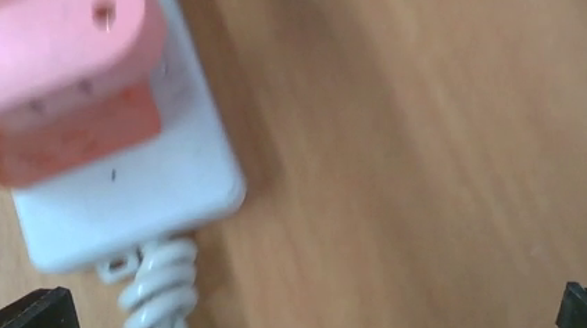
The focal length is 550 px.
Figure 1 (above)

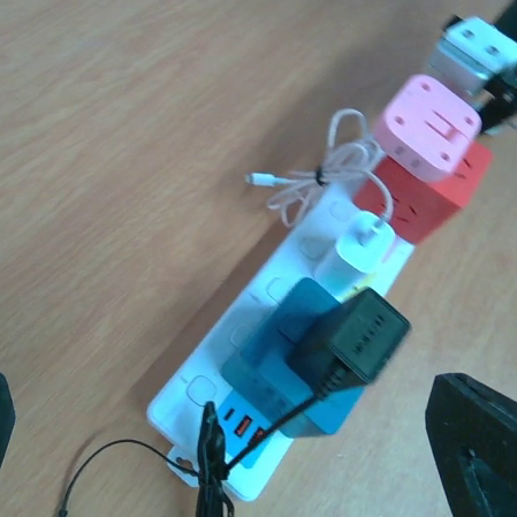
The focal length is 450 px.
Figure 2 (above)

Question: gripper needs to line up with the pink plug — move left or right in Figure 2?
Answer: Right

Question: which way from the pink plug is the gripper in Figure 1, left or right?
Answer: Right

